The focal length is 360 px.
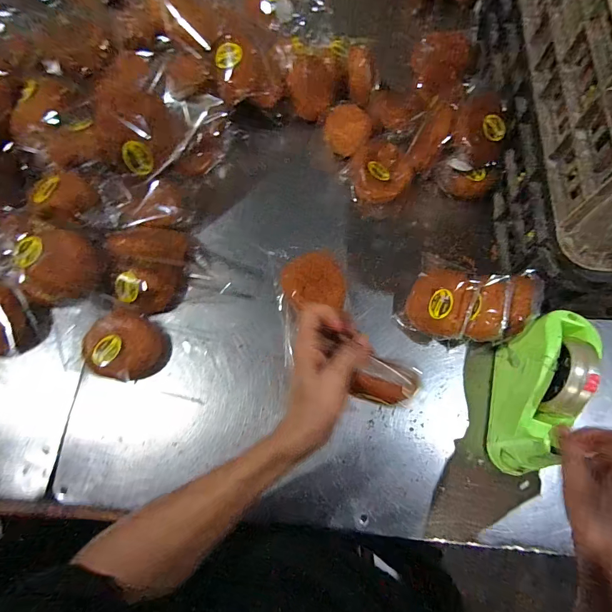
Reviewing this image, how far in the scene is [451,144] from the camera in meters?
0.563

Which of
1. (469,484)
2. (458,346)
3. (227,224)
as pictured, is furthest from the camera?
(227,224)

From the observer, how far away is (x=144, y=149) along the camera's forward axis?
1.571 ft

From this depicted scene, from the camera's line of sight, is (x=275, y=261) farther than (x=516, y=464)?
Yes

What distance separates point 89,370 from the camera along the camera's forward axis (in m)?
0.507

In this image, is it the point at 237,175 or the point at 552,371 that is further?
the point at 237,175

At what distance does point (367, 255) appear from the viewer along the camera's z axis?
0.578 metres

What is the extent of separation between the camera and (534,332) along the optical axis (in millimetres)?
444

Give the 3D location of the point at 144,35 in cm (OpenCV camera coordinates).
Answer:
(-23.1, -38.7, 56.4)

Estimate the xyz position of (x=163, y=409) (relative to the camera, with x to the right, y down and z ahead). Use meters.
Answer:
(-0.195, 0.144, 0.496)

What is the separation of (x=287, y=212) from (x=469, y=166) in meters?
0.290

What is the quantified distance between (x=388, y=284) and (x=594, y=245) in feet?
0.831

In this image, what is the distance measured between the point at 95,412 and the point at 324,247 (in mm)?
402

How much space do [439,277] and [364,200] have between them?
0.188m

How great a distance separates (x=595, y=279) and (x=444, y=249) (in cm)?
21.1

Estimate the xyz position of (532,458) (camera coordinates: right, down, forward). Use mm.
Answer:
(267, 181, 408)

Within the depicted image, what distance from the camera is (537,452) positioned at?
1.286ft

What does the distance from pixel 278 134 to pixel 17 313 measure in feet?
1.580

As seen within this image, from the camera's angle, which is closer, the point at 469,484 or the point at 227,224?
the point at 469,484

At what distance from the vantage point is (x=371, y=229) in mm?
593

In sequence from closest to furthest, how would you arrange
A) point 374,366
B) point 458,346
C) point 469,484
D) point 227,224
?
point 374,366
point 469,484
point 458,346
point 227,224

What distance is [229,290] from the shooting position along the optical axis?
0.548 meters

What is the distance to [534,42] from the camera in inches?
20.66
